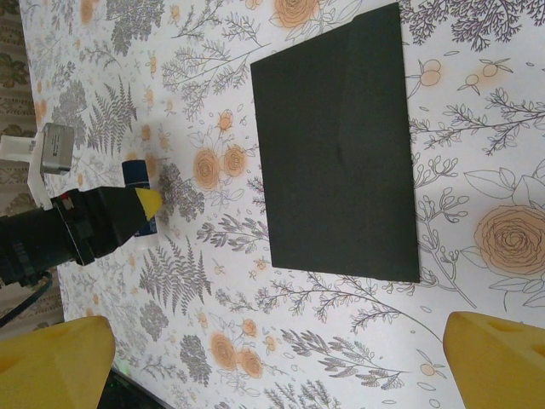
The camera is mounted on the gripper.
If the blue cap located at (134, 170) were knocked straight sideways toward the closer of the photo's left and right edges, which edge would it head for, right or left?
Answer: left
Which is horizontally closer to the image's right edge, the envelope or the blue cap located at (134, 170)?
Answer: the envelope
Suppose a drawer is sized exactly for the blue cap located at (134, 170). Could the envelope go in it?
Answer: no
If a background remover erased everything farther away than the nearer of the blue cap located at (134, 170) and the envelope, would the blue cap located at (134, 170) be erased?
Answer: yes
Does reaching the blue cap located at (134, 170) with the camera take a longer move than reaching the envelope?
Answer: yes
